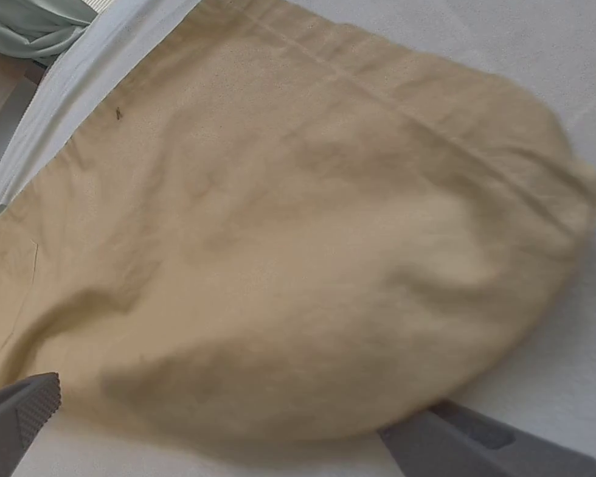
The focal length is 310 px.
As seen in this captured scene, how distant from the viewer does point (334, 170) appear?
105 millimetres

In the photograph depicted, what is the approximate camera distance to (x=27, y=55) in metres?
0.734

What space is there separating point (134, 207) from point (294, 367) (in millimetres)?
116

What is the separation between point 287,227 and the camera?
10.6 centimetres

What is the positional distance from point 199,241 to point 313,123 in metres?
0.064

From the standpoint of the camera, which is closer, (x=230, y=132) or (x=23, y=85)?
(x=230, y=132)

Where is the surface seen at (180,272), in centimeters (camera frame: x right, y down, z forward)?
(-4.6, 1.4, 12.0)

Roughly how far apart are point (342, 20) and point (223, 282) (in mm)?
144

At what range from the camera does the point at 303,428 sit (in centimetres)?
7.6

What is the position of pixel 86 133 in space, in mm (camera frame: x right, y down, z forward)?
(-165, -85, 204)

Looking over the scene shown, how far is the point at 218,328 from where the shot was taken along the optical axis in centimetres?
8.8

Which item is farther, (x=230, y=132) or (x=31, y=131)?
(x=31, y=131)

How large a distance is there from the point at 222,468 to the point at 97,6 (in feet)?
4.554

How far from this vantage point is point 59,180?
20.4cm

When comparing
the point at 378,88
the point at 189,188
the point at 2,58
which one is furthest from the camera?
the point at 2,58

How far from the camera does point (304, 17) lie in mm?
144

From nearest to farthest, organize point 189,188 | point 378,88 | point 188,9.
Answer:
point 378,88
point 189,188
point 188,9

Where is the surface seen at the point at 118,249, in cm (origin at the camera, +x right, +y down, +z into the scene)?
(-8.4, 0.6, 13.2)

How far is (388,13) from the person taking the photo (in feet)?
0.438

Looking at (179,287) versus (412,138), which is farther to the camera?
(179,287)

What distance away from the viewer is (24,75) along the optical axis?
2.622 ft

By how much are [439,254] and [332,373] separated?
0.036 metres

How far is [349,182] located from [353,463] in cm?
8.2
